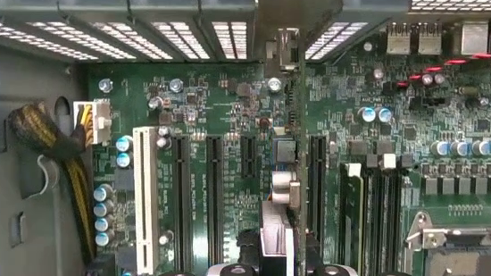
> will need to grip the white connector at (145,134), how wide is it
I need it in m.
0.013 m or so.
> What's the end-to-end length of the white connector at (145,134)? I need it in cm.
About 8.6 cm, I think.
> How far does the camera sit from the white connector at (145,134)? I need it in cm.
19.7 cm from the camera.
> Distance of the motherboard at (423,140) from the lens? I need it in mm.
Depth: 215 mm.
